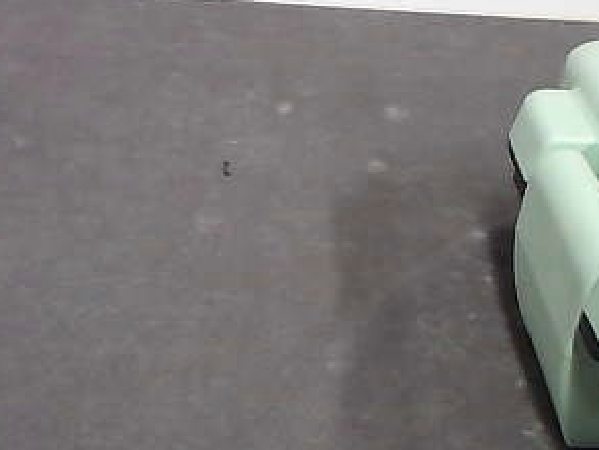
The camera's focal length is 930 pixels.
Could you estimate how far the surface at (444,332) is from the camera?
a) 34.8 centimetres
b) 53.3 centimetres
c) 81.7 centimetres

a

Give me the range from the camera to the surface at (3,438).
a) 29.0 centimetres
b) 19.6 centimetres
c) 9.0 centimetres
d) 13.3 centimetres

a

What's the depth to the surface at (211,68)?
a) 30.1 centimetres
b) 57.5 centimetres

b

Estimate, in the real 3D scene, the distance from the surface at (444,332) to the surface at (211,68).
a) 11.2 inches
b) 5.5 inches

a

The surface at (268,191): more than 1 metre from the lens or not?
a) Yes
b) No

b

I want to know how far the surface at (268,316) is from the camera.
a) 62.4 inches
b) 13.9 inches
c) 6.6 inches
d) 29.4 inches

b

